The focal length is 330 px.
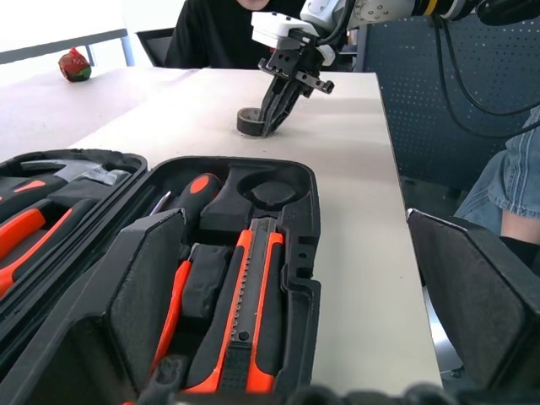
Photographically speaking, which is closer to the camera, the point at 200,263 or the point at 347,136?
the point at 200,263

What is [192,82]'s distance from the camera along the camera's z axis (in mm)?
678

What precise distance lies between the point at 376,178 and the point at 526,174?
1.775 feet

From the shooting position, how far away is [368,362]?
0.553ft

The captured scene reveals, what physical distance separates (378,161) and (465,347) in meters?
0.303

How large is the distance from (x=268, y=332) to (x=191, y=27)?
1084mm

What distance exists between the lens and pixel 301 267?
0.612 feet

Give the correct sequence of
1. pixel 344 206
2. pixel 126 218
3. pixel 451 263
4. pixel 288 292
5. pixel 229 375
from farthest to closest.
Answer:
pixel 344 206
pixel 126 218
pixel 288 292
pixel 229 375
pixel 451 263

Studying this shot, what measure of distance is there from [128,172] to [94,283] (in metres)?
0.278

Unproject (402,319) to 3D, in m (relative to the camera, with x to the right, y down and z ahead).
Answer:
(0.075, 0.065, 0.189)

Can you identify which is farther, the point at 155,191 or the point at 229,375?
the point at 155,191

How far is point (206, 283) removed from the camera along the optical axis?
185 mm

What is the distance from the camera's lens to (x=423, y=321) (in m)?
0.187

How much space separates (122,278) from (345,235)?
0.685 feet

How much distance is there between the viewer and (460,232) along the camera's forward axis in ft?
0.252

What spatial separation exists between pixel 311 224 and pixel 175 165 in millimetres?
148

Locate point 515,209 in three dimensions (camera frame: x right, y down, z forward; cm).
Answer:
(51.9, 0.9, 70.1)

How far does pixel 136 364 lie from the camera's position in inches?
2.62

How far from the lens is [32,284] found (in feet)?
0.588

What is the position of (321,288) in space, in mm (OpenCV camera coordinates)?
(32, 52, 211)

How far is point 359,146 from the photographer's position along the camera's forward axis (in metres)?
0.390

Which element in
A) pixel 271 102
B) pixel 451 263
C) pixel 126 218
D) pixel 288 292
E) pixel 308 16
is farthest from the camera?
pixel 271 102
